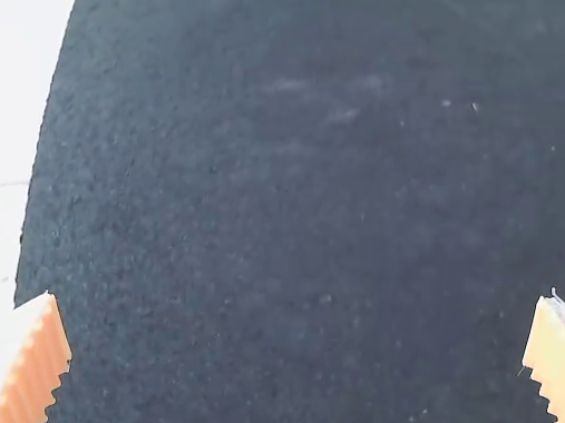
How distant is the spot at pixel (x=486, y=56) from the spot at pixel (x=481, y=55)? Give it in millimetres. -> From the spot at pixel (x=481, y=55) to the spot at pixel (x=486, y=56) it is 3 mm.
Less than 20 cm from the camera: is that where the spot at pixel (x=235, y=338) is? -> No
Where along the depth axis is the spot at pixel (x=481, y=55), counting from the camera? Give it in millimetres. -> From where the picture was taken, the spot at pixel (x=481, y=55) is about 415 mm away.
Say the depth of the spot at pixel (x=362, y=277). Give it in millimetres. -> In this image, the depth of the spot at pixel (x=362, y=277) is roughly 351 mm.
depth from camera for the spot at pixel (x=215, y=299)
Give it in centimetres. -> The depth of the spot at pixel (x=215, y=299) is 35.1 cm.
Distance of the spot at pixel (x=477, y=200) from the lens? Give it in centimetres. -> The spot at pixel (x=477, y=200) appears at a camera distance of 36.6 cm.
